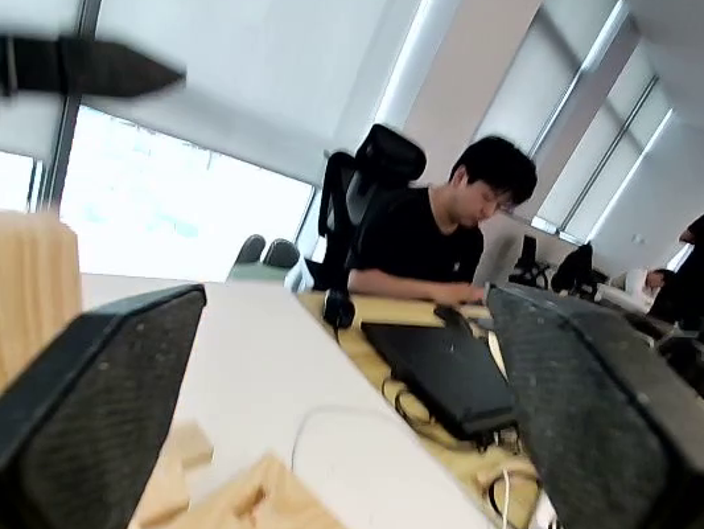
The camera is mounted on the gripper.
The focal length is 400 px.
Which of the two, the spot at pixel x=307, y=501 or the spot at pixel x=135, y=503, is further from the camera? Use a full sentence.
Answer: As for the spot at pixel x=307, y=501 and the spot at pixel x=135, y=503, the farther away is the spot at pixel x=307, y=501.
Compare the depth of the spot at pixel x=139, y=430 and the spot at pixel x=49, y=74; which is closer to the camera? Use a full sentence.
Answer: Looking at the spot at pixel x=139, y=430 and the spot at pixel x=49, y=74, the camera sits closer to the spot at pixel x=139, y=430.
Find the depth of the spot at pixel x=550, y=325. Use a full sentence.
Answer: From the viewpoint of this photo, the spot at pixel x=550, y=325 is 7.3 cm away.
